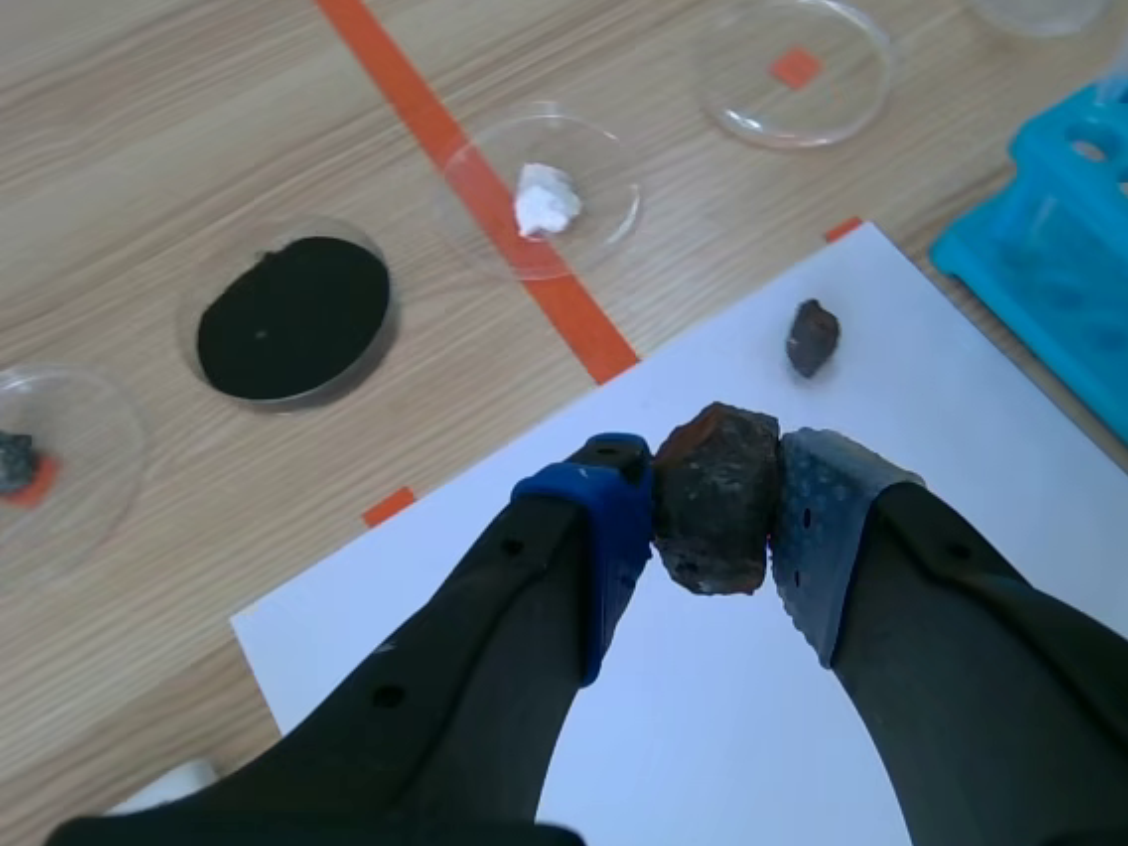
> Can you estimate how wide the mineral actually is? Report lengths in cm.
About 2.2 centimeters
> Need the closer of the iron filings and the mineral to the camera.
The mineral
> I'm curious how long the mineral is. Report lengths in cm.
About 3.5 centimeters
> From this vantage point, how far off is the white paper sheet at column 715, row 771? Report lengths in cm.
About 25.5 centimeters
